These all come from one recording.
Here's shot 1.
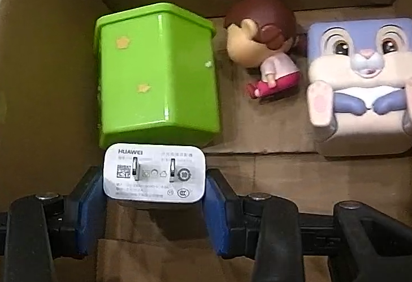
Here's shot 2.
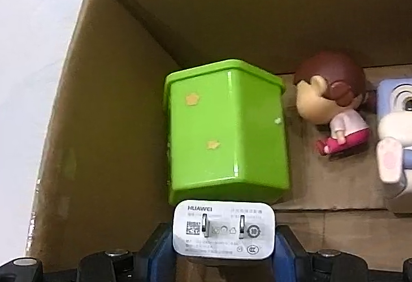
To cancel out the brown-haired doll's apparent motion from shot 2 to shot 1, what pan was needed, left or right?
Left.
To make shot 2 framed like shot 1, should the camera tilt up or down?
Down.
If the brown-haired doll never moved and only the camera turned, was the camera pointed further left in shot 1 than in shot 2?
No.
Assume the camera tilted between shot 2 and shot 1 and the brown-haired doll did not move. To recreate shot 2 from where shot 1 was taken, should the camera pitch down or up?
Up.
